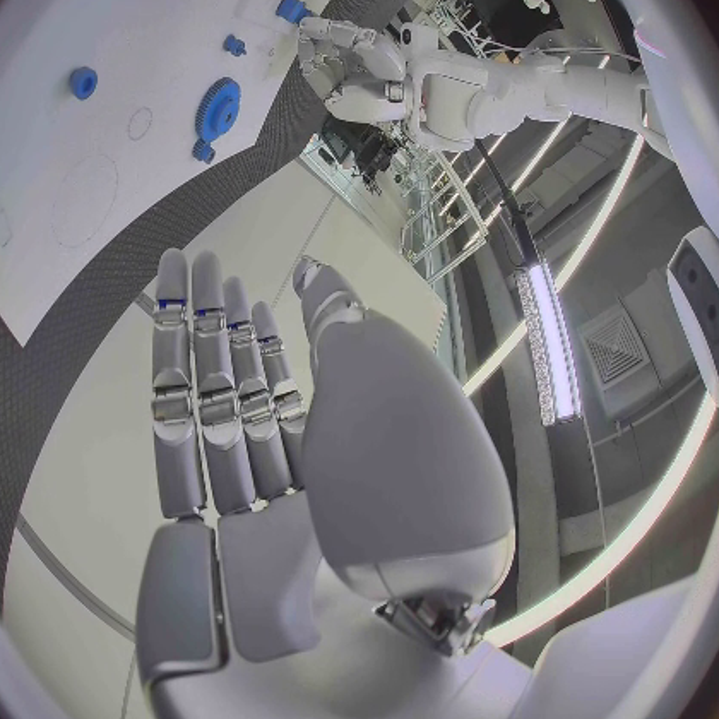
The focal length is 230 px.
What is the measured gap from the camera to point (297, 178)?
102.5cm

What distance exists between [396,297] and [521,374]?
166.5 cm

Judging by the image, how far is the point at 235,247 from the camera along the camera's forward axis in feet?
3.057

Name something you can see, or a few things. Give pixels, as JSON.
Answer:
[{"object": "blue gear", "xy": [216, 106]}]

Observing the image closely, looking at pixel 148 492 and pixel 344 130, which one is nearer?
pixel 148 492

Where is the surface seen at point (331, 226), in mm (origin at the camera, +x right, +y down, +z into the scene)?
(-145, -574, 1166)

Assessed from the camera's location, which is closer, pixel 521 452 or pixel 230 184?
pixel 230 184

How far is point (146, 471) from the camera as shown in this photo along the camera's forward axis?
650 millimetres

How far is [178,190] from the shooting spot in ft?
0.652

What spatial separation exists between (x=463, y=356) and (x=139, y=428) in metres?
2.791

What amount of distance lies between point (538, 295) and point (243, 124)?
0.772m

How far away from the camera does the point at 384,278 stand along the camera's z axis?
1.362 meters

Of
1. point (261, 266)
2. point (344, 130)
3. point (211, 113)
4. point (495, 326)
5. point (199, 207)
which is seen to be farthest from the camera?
point (495, 326)

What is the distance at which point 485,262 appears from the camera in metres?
2.803

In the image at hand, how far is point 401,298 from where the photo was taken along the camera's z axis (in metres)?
1.443

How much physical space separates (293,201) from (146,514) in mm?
1401

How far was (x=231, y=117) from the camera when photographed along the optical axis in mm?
172

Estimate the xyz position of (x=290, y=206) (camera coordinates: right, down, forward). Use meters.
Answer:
(-0.342, -0.624, 1.040)
